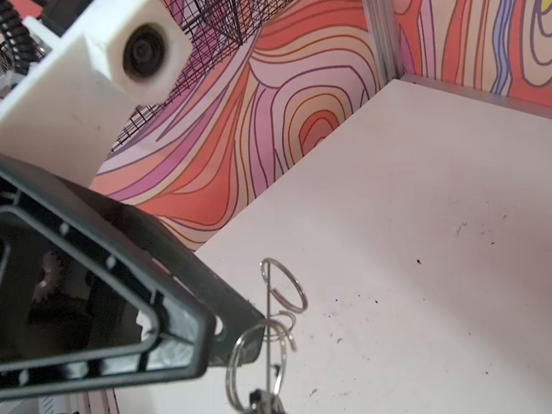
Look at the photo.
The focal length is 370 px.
Give me the direct distance from the point at column 348, row 22 to the point at column 522, row 346. Report lengths in cm. Roughly is fine.
~57 centimetres
What is the Euclidean distance between the point at column 173, row 370 and the point at column 86, row 36? Report lengths in cm. Roughly is fine.
~11 centimetres
How far off is the point at column 522, row 346 from whoever took this picture? Report lengths in cm. Roughly is fine.
~37 centimetres
